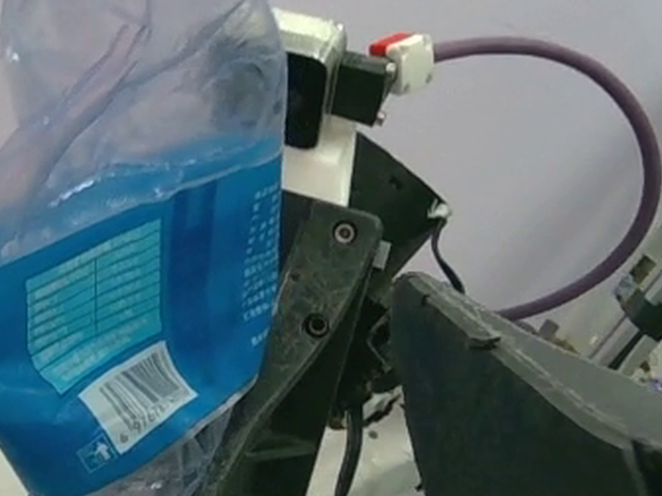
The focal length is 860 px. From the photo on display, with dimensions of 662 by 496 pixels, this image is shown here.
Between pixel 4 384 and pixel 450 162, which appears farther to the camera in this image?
pixel 450 162

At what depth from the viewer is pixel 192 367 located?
191mm

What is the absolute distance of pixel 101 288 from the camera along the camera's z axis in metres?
0.165

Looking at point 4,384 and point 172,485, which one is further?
point 172,485

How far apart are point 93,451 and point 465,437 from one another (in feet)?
0.285

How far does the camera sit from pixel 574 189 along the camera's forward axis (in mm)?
854

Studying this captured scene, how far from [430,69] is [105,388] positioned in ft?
0.605

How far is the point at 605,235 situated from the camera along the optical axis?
2.845 ft

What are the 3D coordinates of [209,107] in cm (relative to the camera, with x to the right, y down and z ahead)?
(-2.4, -2.8, 16.6)

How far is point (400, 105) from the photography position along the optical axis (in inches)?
32.32

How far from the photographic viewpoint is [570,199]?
0.856 meters

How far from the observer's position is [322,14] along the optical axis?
0.790m

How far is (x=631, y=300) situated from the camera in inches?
30.27

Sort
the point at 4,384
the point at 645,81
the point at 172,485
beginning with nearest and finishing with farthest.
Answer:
the point at 4,384 < the point at 172,485 < the point at 645,81

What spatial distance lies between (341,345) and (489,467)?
16.1cm

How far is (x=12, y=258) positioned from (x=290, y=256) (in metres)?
0.122

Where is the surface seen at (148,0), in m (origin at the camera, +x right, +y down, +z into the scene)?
(-0.034, -0.046, 0.154)

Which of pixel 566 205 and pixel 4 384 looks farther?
pixel 566 205

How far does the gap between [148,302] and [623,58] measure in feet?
2.436

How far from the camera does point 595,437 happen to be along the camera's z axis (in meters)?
0.084

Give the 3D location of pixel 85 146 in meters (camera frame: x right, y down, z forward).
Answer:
(-0.046, -0.019, 0.156)

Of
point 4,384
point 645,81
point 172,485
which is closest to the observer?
point 4,384
